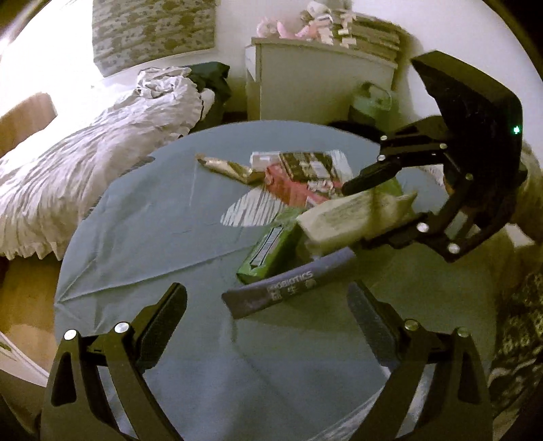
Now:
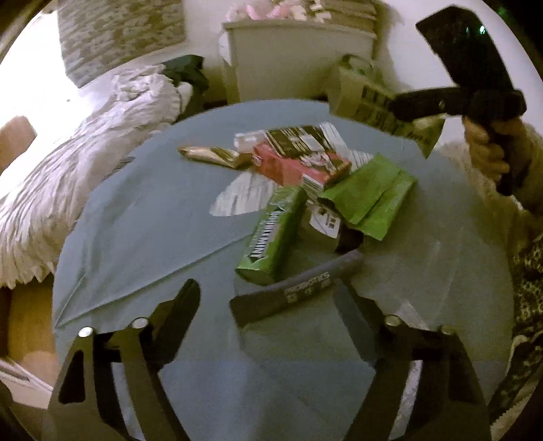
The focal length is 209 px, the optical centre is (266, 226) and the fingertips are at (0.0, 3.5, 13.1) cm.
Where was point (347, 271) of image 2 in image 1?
[331, 275]
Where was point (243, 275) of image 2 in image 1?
[241, 279]
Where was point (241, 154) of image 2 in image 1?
[254, 172]
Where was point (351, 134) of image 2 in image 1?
[359, 162]
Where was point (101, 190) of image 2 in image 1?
[119, 184]
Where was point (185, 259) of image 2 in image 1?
[191, 259]
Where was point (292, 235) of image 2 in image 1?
[290, 250]
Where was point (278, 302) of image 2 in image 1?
[265, 299]
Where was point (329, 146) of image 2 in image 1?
[335, 173]
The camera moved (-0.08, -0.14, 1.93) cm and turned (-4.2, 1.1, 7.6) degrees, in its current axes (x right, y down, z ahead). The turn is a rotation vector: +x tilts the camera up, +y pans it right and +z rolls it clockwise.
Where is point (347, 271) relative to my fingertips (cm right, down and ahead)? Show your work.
Same point in image 1: (331, 275)
Lens distortion: too large to triangulate
Estimated depth ≈ 13.7 cm
Right of the camera ≈ 5.6 cm
Down from the camera ≈ 3.2 cm
Offset = (right, down, depth) - fingertips = (5.6, 3.2, 13.7) - (0.0, 3.5, 13.1) = (5.6, -0.3, 0.6) cm
Between the fingers? no
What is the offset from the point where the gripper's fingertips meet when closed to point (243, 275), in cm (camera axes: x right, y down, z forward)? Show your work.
Same point in image 1: (241, 279)
Lens distortion: small
With the camera's turn undone = (241, 279) rotated by (4.2, -1.1, -7.6) degrees = (243, 266)
Parallax in y = 266 - 275 = -9 px, too small to triangulate
Estimated depth ≈ 13.6 cm
Right of the camera ≈ -1.6 cm
Down from the camera ≈ 3.3 cm
Offset = (right, down, depth) - fingertips = (-1.6, 3.3, 13.6) - (0.0, 3.5, 13.1) = (-1.6, -0.2, 0.5) cm
Between the fingers? maybe
